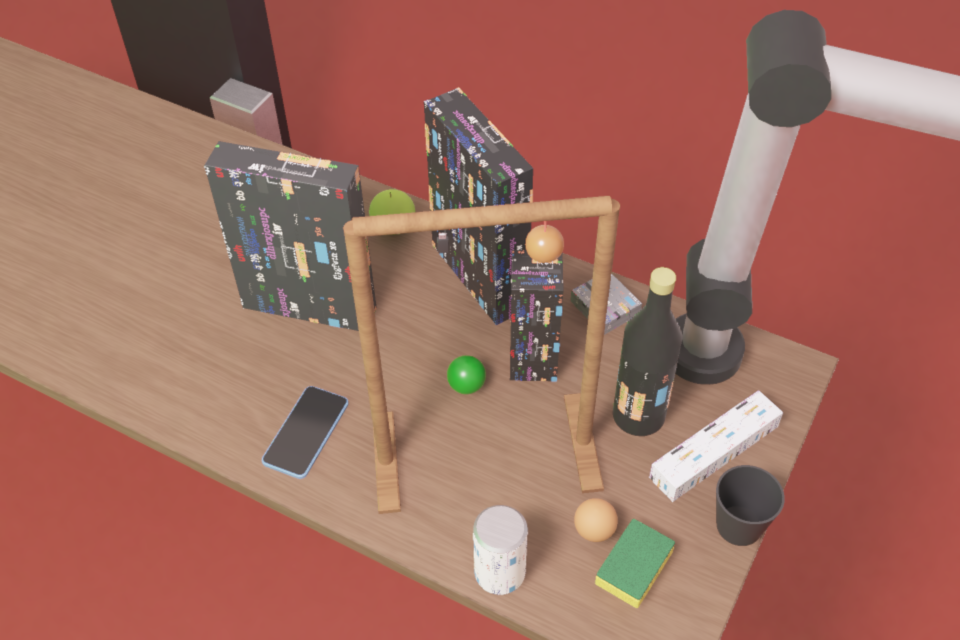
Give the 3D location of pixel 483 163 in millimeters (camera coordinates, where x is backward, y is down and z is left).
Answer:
(-1521, -211, -5)

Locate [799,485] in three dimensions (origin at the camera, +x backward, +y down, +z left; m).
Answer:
(-2.576, 0.377, -0.729)

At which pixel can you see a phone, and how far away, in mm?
(305,432), 1602 mm

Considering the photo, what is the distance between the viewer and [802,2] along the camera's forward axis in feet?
12.205

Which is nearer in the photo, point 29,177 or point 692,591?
point 692,591

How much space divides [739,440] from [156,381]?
847mm

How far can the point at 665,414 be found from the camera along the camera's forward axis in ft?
5.229

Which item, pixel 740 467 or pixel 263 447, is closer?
pixel 740 467

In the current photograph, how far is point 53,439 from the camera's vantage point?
2673 millimetres

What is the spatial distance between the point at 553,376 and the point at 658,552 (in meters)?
0.318

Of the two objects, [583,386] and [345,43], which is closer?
[583,386]

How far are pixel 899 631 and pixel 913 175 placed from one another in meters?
1.405

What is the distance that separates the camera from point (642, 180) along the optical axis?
3203 millimetres

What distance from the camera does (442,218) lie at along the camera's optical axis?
1.203 meters

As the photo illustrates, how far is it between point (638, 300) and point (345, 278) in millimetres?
447

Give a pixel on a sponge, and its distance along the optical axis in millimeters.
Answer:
(635,563), 1447 millimeters

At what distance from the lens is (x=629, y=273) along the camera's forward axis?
2983 mm

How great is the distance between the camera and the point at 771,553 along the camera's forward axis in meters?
2.469

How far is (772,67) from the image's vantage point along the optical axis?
1219 mm
